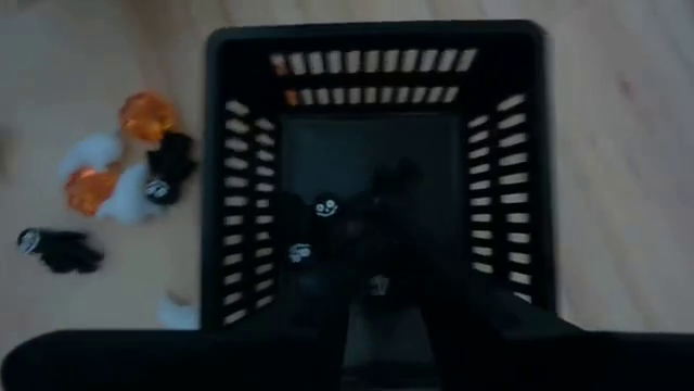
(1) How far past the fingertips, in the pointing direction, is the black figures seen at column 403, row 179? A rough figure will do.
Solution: 6 cm in the pointing direction.
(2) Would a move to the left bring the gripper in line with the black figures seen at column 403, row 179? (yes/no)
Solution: no
